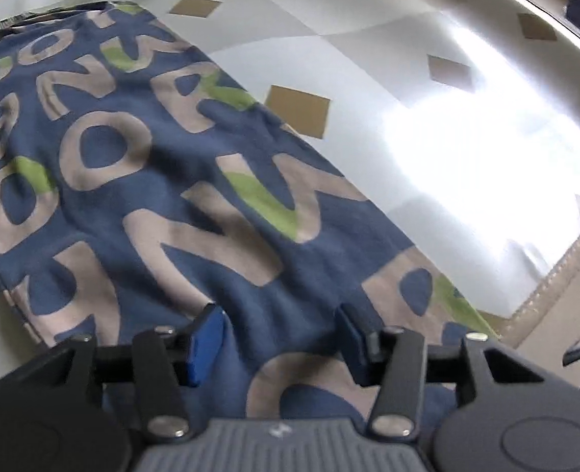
**What's the distance to the spot at pixel 271,393 from the camera position?**
0.149 m

**How far off is the spot at pixel 7,182 from whoever took this picture?**
0.194 m

**So how far away from us is the spot at pixel 97,360 in this picture?**
0.082 m

